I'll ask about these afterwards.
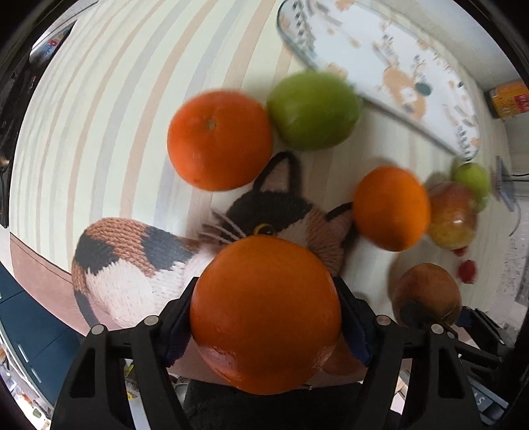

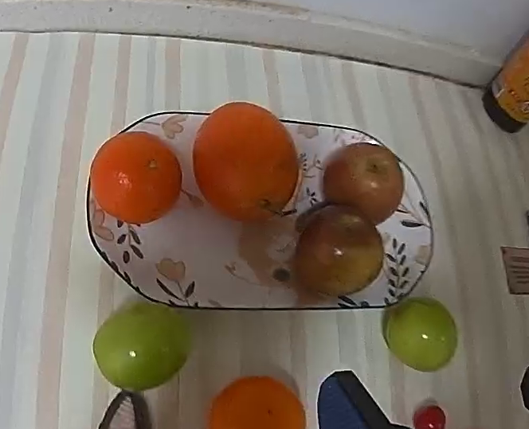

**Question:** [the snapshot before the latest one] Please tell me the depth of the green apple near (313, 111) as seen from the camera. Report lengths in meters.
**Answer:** 0.094 m

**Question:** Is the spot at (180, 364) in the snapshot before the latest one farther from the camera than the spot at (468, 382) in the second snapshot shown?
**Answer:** no

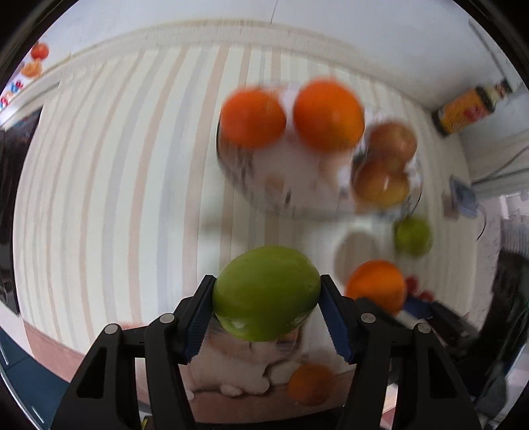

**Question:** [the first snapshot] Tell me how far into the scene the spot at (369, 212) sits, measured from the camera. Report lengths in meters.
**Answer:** 0.119 m

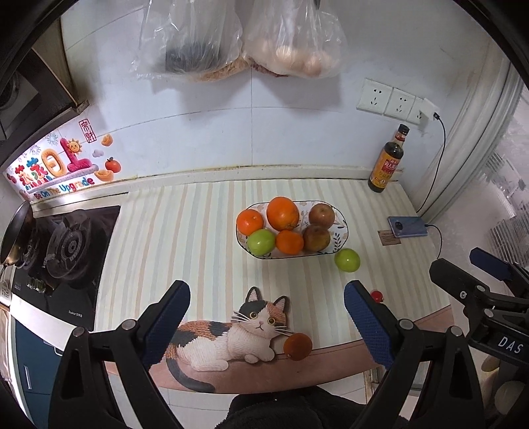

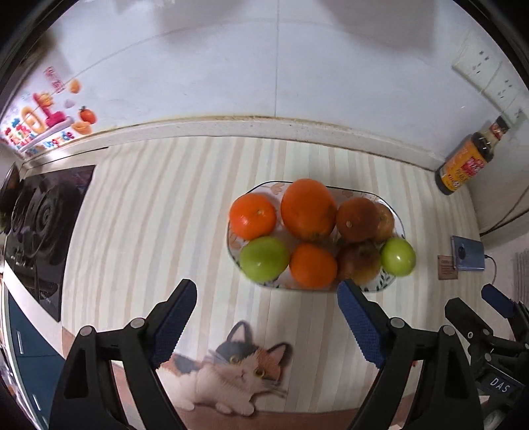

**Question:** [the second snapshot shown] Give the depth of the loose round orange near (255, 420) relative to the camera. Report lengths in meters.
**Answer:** 0.276 m

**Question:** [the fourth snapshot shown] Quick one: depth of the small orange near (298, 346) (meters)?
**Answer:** 0.318 m

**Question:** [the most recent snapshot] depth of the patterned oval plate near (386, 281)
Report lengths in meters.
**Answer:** 0.252 m

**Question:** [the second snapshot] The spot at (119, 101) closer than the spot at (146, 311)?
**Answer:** no

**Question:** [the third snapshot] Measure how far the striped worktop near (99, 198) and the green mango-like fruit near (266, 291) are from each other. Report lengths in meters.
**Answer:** 0.225 m

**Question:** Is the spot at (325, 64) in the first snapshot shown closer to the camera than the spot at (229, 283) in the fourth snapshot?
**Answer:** yes

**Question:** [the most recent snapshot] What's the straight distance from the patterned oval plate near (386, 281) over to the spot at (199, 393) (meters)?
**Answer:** 0.331 m

